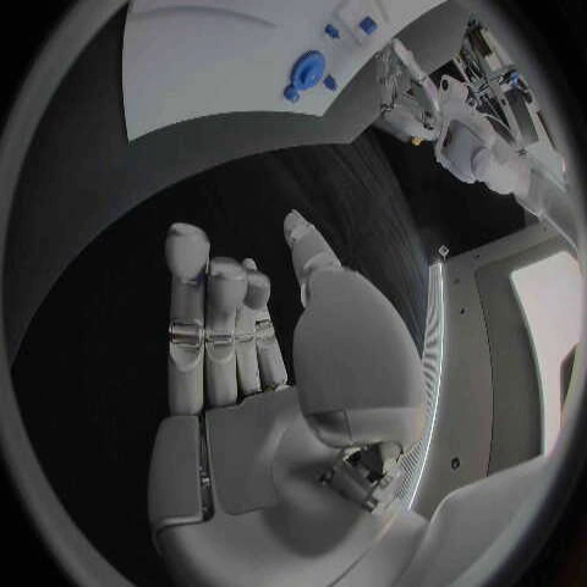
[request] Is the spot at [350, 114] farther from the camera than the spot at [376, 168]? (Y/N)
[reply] N.
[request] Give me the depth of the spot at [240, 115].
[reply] Roughly 19.0cm.
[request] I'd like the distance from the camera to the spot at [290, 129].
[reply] Roughly 30.1cm.
